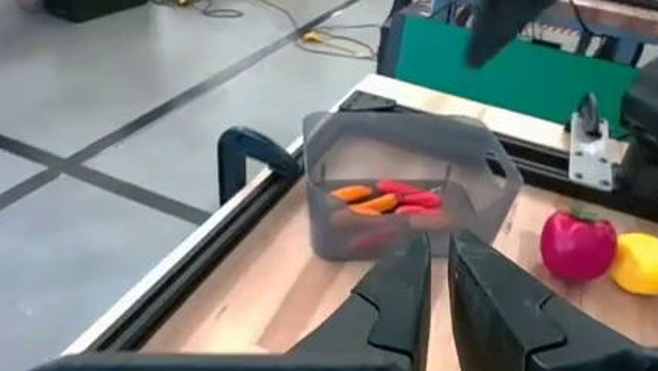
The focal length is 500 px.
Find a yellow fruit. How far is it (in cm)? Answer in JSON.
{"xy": [649, 271], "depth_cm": 44.7}
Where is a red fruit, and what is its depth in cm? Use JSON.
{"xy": [576, 235], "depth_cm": 44.3}
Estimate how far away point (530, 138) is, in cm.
68.6
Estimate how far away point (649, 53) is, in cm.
153.1
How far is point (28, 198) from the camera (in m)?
1.699
